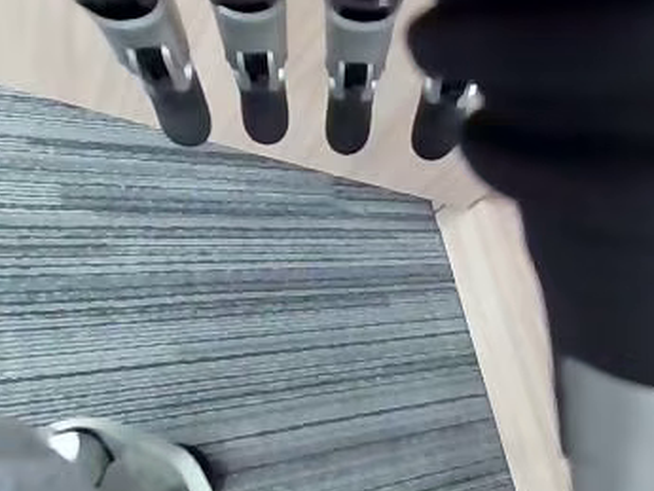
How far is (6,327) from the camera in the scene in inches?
15.43

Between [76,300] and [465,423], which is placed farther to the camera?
[465,423]

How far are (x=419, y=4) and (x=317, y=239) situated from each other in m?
0.245

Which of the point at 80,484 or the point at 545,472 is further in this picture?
the point at 545,472

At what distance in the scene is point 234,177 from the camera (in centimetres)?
50.8

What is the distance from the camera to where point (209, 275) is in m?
0.463

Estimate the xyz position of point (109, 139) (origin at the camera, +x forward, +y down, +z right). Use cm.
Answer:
(47.5, -8.6, -17.7)

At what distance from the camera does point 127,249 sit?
1.460 ft

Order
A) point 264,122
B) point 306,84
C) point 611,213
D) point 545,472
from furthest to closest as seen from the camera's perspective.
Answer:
point 545,472 → point 306,84 → point 264,122 → point 611,213

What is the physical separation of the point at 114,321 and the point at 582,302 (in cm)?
41.4

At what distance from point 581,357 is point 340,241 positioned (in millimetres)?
480

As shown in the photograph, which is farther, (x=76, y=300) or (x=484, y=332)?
(x=484, y=332)

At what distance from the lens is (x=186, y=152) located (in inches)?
19.63

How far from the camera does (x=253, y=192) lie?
51.1cm

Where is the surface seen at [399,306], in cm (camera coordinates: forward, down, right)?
(52.8, 5.6, 6.7)

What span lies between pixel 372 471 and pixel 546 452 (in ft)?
0.500

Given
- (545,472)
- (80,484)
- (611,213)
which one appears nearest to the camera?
(611,213)

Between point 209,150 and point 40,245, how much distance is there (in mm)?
159

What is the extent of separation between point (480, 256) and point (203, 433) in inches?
11.64

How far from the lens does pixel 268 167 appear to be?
528 mm

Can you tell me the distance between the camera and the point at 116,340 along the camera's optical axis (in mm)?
416

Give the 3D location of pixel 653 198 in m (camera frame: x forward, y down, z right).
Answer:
(0.042, -0.004, 0.024)

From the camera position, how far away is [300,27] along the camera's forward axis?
33.9 centimetres
